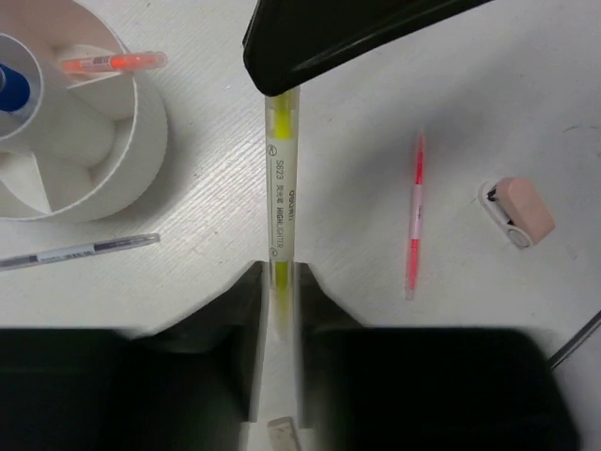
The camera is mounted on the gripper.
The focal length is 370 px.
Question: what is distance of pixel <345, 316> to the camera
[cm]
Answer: About 9.1 cm

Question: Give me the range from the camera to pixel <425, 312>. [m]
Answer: About 0.331 m

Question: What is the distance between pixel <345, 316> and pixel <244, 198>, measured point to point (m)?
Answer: About 0.247 m

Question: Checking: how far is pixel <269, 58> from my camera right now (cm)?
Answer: About 8.8 cm

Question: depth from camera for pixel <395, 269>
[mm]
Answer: About 330 mm

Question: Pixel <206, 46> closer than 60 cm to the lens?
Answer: Yep

